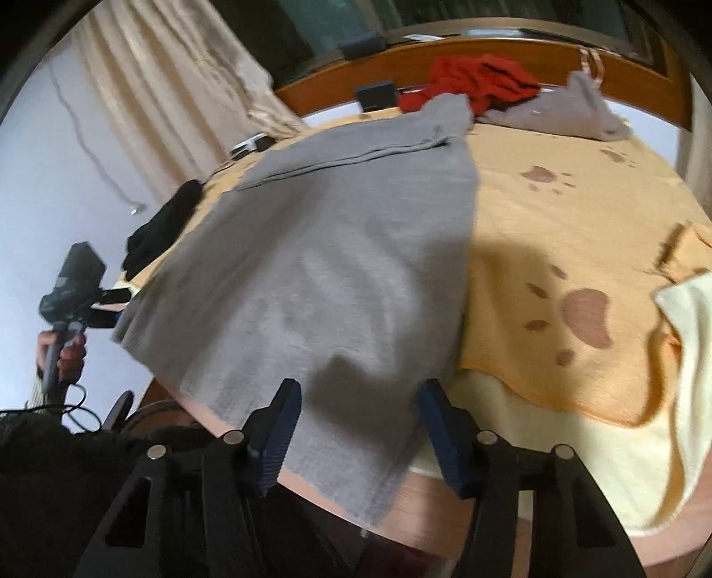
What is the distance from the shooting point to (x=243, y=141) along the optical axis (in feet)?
2.545

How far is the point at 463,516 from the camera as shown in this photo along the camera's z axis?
0.286 ft

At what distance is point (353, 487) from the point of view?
0.357 feet

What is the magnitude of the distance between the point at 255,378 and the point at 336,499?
91 mm

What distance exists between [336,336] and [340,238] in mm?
97

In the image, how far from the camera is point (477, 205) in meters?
0.203

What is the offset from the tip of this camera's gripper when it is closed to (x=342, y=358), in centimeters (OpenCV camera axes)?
(-1.1, -1.1, 2.2)

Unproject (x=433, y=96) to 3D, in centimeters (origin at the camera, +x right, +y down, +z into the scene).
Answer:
(12.8, -38.1, 36.2)

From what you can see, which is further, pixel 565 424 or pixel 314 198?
pixel 314 198

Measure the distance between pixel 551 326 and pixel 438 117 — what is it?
14.86 inches

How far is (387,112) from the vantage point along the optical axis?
51.1 cm

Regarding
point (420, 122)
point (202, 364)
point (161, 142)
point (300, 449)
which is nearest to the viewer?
point (300, 449)

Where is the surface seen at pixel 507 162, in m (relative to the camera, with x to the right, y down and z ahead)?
(0.161, -0.163, 0.235)

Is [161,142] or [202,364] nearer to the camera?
[202,364]

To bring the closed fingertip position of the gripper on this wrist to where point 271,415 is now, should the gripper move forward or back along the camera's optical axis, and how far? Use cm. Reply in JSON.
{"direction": "back", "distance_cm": 4.4}

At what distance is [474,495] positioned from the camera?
0.060m

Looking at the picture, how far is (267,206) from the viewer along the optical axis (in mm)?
338

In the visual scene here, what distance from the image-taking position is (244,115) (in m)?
0.588

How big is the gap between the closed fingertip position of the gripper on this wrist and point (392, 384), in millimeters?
15

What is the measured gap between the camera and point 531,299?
0.450ft

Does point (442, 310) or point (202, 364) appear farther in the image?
point (202, 364)

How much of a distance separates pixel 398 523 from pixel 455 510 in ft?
0.086

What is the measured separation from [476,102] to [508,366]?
16.13 inches

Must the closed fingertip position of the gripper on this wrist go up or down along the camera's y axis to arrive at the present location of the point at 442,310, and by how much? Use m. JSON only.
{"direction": "up", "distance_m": 0.037}

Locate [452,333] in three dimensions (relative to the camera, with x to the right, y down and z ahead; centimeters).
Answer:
(4.8, 1.1, 13.8)

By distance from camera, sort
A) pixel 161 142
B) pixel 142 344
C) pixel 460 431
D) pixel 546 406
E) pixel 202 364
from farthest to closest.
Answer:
pixel 161 142
pixel 142 344
pixel 202 364
pixel 546 406
pixel 460 431

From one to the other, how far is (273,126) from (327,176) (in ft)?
1.665
